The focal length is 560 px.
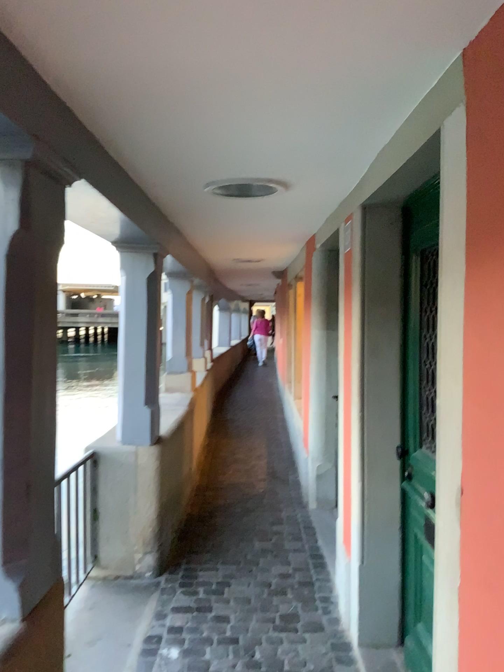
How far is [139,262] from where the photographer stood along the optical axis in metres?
3.18

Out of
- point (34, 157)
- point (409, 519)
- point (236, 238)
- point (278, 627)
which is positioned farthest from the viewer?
point (236, 238)

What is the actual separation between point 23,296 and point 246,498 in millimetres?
3217

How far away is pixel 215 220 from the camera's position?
3650 millimetres

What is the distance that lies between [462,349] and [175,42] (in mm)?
853

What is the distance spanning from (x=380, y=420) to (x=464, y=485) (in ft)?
4.45

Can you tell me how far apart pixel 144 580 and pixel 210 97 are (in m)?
2.62

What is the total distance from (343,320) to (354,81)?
8.94 feet

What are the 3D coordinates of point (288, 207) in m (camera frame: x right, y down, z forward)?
(0.22, -0.69, 3.20)

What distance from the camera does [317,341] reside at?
431 cm

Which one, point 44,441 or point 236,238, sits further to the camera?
point 236,238

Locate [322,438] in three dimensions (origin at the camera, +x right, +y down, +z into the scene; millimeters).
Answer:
(538, 821, 4203)

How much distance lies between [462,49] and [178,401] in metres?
3.50

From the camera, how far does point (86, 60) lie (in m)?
1.25

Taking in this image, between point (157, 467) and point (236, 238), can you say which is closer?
point (157, 467)

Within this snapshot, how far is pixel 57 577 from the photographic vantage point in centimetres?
153

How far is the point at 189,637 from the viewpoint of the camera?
254cm

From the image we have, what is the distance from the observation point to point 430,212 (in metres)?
2.19

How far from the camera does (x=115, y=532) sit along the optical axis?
3.19 m

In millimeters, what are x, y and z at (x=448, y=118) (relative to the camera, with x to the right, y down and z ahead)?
(478, -508, 1357)

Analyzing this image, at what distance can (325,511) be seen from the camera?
404 centimetres

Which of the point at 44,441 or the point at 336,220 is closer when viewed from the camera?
the point at 44,441

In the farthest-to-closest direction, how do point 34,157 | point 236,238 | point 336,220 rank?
point 236,238 > point 336,220 > point 34,157
